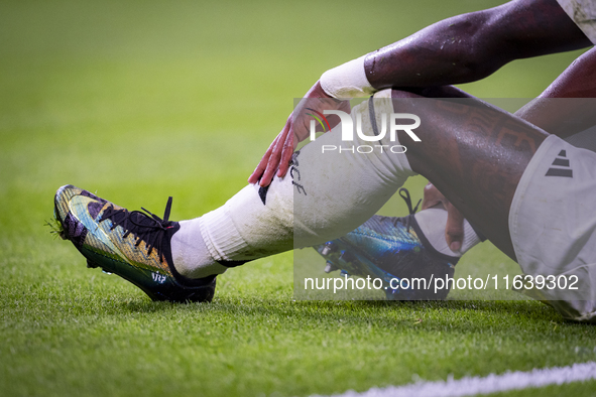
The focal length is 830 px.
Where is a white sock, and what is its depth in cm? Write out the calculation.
Pixel: (296, 203)
Opposite edges: (175, 267), (397, 144)
Size in the image = sqrt((397 - 175)^2 + (267 - 144)^2) = 254 px
Real size: about 37.2 cm
Depth = focal length * real size / size in the image = 830 * 37.2 / 254 = 121.6 cm
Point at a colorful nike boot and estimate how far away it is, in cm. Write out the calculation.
Pixel: (127, 245)
Opposite edges: (56, 196), (210, 299)
Size in the image = sqrt((210 - 56)^2 + (299 - 196)^2) = 185 px
Real size: about 29.1 cm
Depth = focal length * real size / size in the image = 830 * 29.1 / 185 = 130.6 cm
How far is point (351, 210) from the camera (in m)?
1.209
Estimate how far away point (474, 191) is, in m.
1.161
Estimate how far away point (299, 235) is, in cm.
123.9
